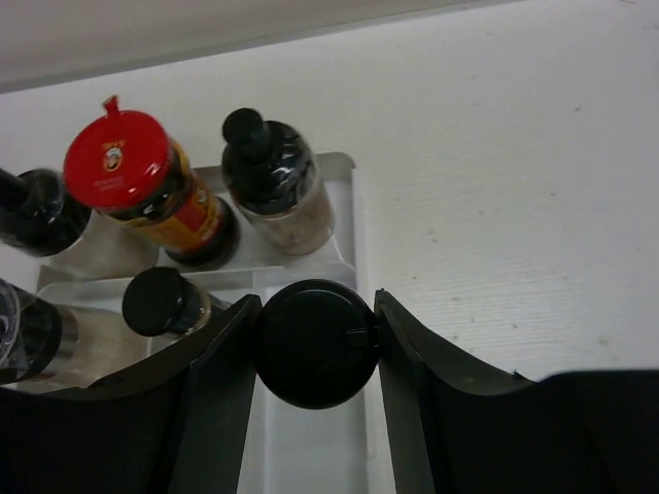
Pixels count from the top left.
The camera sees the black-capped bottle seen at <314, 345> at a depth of 12.3 centimeters.
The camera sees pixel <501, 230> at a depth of 33.1 centimeters.
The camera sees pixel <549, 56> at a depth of 38.3 centimeters.
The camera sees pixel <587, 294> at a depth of 30.5 centimeters.
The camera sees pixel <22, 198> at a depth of 25.1 centimeters.
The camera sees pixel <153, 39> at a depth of 43.9 centimeters.
